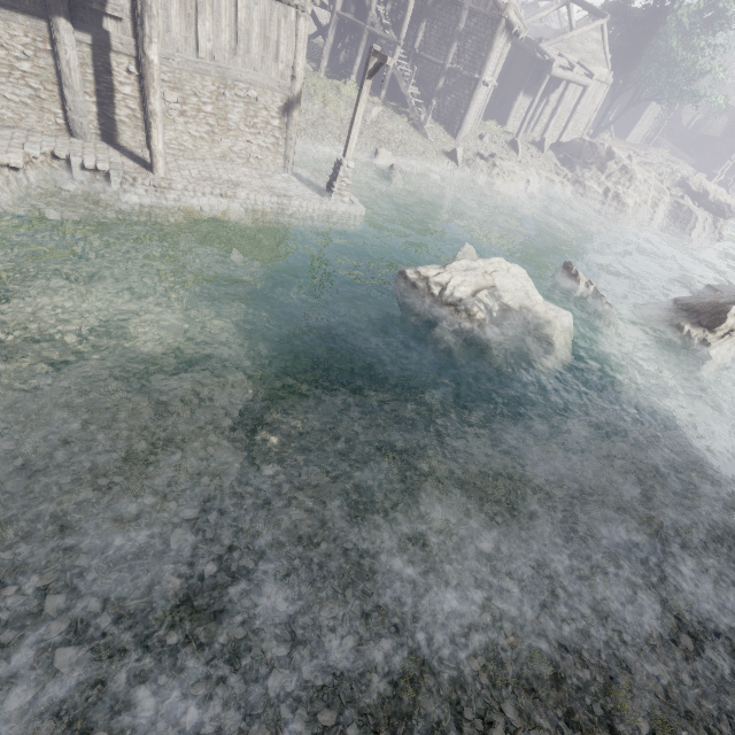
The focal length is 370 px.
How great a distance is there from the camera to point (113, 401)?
7.32 meters

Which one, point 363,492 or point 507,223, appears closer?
point 363,492

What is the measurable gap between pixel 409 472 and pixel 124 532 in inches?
203

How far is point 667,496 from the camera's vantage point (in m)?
9.18

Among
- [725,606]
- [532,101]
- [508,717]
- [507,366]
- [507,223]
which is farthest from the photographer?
[532,101]

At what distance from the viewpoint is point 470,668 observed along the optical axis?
17.3ft

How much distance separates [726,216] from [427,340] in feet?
139

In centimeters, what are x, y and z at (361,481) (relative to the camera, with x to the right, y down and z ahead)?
(-13, 230, 740)

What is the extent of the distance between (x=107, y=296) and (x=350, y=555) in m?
8.62

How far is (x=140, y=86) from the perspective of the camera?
11922mm

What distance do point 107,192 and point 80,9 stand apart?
15.4 feet

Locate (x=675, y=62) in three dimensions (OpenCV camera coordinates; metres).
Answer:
(27.35, -27.04, 32.59)

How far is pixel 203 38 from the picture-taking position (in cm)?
1173

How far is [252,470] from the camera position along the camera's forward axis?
700 cm

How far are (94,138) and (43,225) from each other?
409 centimetres

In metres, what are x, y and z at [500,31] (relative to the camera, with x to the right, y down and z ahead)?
(7.81, -19.77, 21.62)

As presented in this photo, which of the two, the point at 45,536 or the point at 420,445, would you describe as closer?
the point at 45,536

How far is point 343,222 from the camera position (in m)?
15.5

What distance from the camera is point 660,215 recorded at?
3228cm

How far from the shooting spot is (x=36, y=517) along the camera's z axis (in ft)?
18.2

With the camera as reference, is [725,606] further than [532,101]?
No

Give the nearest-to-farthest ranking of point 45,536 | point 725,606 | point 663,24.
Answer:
point 45,536 → point 725,606 → point 663,24

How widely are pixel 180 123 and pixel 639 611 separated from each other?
60.6ft
